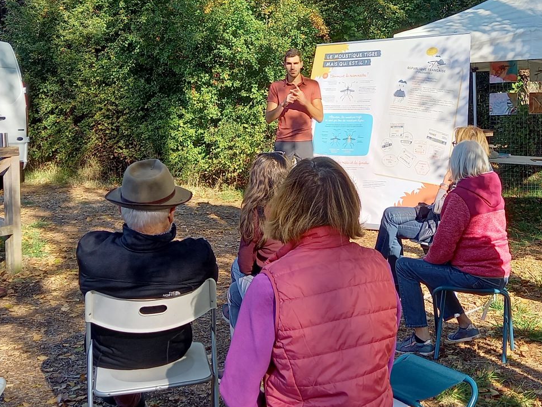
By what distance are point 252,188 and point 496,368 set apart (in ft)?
6.62

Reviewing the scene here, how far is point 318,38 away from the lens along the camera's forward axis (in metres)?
11.5

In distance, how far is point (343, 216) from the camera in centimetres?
197

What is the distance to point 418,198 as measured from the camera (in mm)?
6727

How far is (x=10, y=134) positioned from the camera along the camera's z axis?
27.4 feet

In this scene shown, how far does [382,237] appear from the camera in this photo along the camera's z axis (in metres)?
5.09

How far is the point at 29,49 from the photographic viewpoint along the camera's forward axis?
1127cm

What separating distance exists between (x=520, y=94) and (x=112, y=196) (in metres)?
7.28

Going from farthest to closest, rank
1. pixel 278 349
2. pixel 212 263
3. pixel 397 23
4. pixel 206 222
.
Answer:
1. pixel 397 23
2. pixel 206 222
3. pixel 212 263
4. pixel 278 349

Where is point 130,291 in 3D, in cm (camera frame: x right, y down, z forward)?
(-57, 35, 290)

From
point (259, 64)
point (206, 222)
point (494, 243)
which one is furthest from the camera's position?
point (259, 64)

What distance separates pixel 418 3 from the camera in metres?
13.3

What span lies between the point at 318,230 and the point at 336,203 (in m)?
0.10

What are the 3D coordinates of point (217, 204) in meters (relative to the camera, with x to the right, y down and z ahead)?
(-0.74, -0.01, 9.75)

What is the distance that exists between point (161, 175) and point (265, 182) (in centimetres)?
49

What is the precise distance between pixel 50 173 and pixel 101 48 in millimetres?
2217

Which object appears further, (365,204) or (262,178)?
(365,204)

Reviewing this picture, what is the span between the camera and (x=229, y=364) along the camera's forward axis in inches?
81.4

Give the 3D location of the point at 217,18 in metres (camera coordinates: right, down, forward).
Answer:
(-0.80, -2.84, 10.02)

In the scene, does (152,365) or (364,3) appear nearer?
(152,365)

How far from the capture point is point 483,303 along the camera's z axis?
5314 millimetres

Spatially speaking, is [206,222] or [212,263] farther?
[206,222]

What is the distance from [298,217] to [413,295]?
7.96 feet
